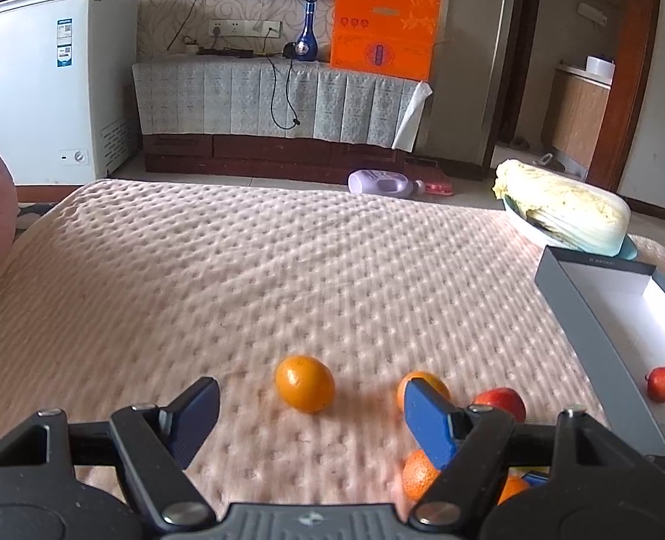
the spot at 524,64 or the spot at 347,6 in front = The spot at 347,6.
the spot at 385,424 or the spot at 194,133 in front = The spot at 385,424.
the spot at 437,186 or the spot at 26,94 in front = The spot at 26,94.
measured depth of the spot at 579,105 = 276 centimeters.
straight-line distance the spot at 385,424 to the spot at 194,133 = 173 centimeters.
